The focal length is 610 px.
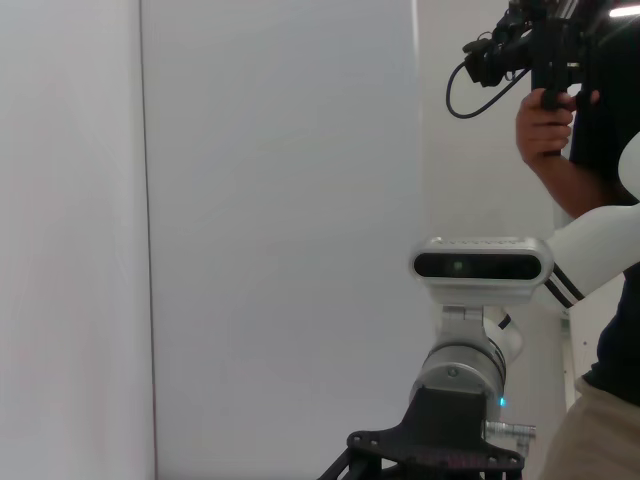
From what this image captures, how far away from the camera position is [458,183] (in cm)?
159.7

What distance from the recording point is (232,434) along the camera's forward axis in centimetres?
80.6

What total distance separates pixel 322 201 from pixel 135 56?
334 millimetres

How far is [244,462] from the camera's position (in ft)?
2.63

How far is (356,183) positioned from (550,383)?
1104mm

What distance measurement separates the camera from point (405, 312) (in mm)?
776

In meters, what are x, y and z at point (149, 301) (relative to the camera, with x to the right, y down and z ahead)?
(-0.225, 0.081, 0.840)

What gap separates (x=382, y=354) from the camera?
778 millimetres

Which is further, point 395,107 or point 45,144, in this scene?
point 395,107

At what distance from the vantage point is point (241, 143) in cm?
83.1

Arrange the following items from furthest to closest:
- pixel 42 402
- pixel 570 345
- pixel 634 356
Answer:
pixel 570 345
pixel 634 356
pixel 42 402

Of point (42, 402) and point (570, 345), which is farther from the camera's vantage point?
point (570, 345)

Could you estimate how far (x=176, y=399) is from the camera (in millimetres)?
823

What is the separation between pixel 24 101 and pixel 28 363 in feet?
0.86

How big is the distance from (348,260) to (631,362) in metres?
0.37

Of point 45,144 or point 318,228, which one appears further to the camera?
point 318,228

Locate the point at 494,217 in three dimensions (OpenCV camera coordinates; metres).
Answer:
(0.467, -0.065, 1.576)

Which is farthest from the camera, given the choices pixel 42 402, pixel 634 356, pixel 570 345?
pixel 570 345

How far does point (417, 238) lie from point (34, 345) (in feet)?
1.49

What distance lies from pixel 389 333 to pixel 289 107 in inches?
12.93

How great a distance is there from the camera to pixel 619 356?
78.4 centimetres

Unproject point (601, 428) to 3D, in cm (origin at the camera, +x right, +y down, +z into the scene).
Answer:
(36.6, 23.6, 78.1)

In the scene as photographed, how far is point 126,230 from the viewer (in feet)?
2.61
